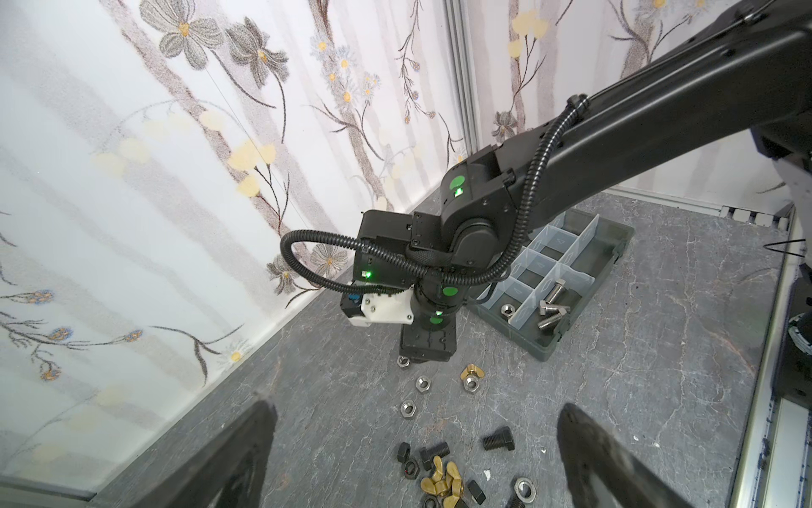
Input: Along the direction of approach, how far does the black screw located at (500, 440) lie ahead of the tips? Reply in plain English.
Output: Estimated 17.2 centimeters.
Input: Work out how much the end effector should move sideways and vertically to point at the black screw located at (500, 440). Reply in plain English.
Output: 11.8 centimeters to the right and 30.0 centimeters down in the gripper's frame.
